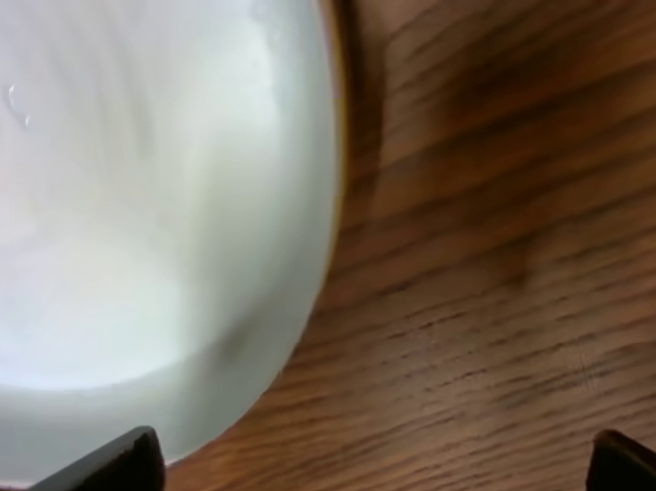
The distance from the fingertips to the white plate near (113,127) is 8.7cm.
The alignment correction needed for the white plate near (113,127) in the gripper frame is 5.5cm to the left and 5.6cm up.
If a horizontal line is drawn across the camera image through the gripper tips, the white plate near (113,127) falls above it.
